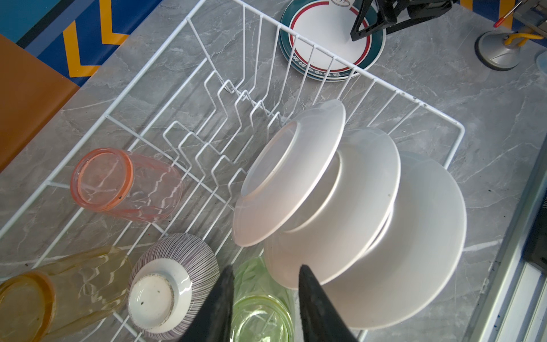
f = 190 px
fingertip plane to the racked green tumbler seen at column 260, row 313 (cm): 3
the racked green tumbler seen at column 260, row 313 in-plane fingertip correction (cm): 0 to the left; 9 down
